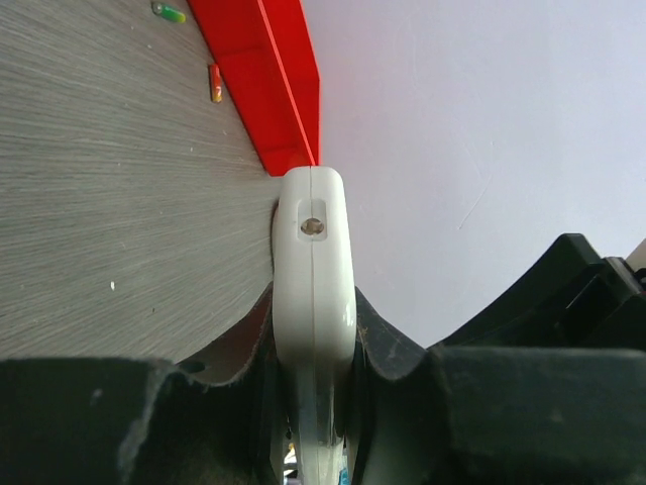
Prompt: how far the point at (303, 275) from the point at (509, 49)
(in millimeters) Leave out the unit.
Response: 786

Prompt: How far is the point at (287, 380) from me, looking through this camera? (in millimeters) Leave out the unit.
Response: 85

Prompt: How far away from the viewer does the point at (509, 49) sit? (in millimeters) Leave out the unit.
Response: 700

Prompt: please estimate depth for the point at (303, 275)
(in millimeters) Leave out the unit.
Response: 83

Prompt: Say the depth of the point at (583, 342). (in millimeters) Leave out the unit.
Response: 187

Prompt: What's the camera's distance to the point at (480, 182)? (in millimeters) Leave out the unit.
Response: 739

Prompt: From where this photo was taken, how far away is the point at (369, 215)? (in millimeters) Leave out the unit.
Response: 782

